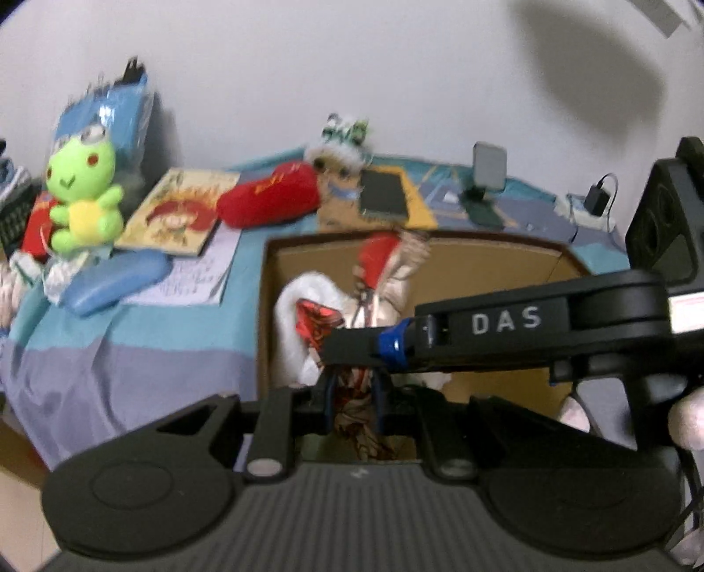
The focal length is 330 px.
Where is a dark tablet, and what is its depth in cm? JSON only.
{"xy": [383, 193], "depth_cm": 50.0}
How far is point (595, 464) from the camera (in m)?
0.049
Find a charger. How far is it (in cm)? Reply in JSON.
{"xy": [593, 203], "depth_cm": 56.7}
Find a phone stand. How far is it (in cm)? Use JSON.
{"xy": [484, 175], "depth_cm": 50.6}
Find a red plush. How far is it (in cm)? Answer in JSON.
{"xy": [268, 193], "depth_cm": 40.6}
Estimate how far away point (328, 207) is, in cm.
46.4
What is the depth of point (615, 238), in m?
0.589
